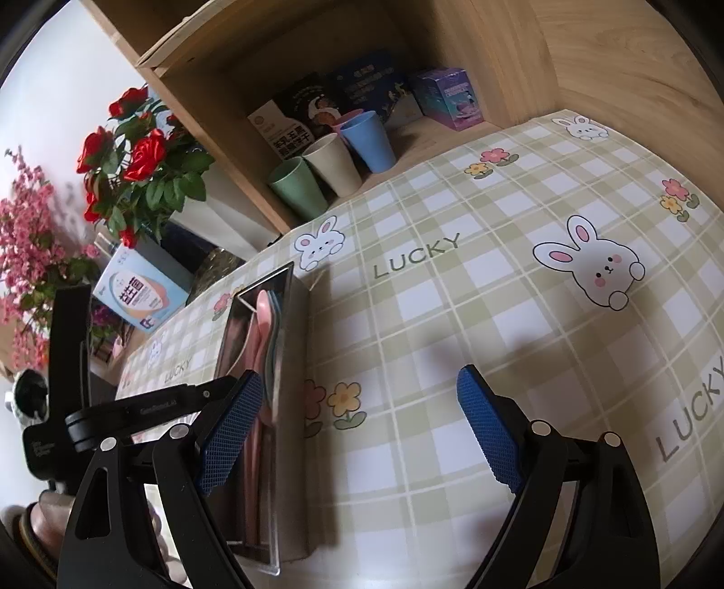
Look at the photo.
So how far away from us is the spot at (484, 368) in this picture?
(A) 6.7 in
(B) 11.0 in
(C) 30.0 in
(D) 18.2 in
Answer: A
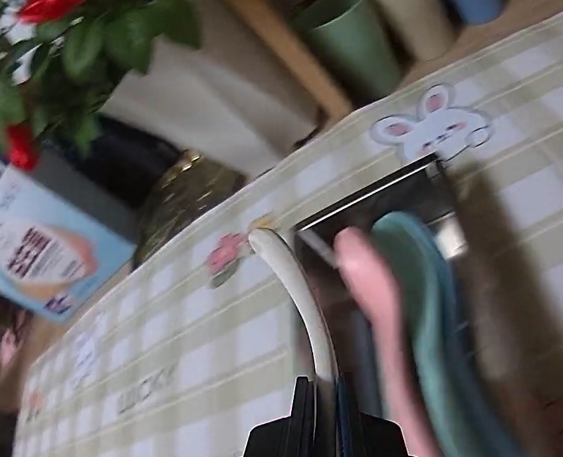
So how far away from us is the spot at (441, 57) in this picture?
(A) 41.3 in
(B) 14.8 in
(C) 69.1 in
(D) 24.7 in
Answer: B
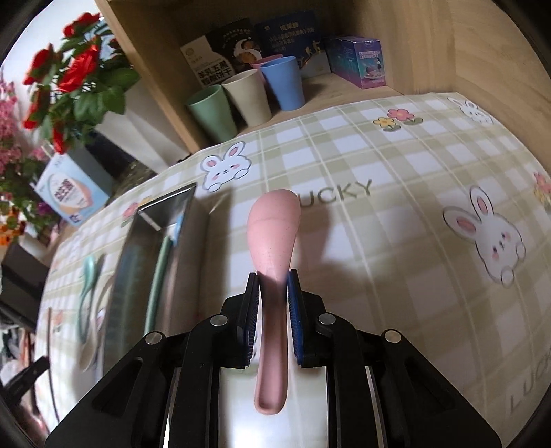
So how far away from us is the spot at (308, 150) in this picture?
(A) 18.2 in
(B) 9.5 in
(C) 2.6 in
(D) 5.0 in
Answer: B
